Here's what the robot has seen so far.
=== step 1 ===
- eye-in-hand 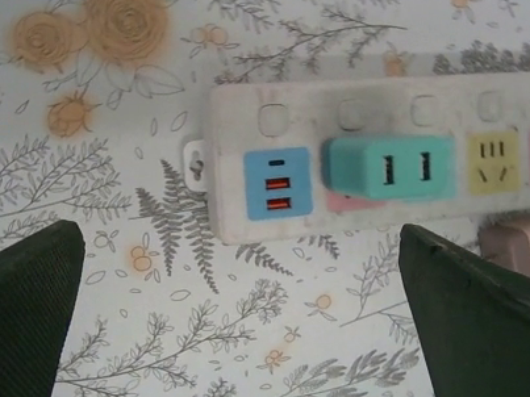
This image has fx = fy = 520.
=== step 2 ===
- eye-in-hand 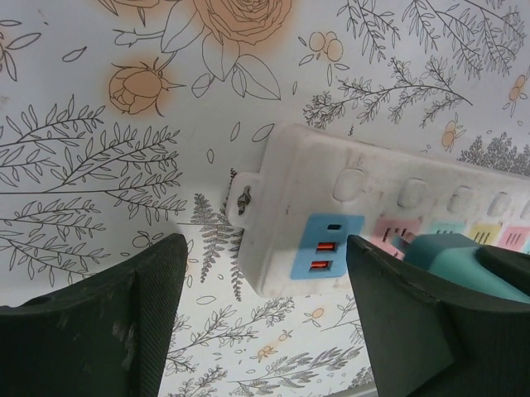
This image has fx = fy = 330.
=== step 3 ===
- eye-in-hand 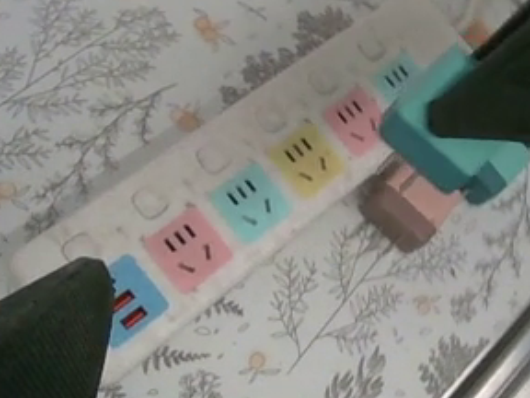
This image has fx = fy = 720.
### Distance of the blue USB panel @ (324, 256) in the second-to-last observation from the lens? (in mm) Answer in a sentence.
The distance between the camera and the blue USB panel @ (324, 256) in the second-to-last observation comes out to 153mm.

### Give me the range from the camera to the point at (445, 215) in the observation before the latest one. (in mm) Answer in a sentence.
The estimated depth of the point at (445, 215) in the observation before the latest one from the camera is 181mm.

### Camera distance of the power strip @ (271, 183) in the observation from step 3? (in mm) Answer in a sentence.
The estimated depth of the power strip @ (271, 183) in the observation from step 3 from the camera is 394mm.

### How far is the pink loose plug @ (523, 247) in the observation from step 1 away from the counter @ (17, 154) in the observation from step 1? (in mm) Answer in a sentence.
The direct distance between the pink loose plug @ (523, 247) in the observation from step 1 and the counter @ (17, 154) in the observation from step 1 works out to 283mm.

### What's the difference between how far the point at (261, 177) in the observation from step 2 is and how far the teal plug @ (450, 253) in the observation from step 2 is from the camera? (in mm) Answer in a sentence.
Seen from the camera, the point at (261, 177) in the observation from step 2 lies further off than the teal plug @ (450, 253) in the observation from step 2 by about 24mm.

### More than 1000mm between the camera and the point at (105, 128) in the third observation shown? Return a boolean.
false

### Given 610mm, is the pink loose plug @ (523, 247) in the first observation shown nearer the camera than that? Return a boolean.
true

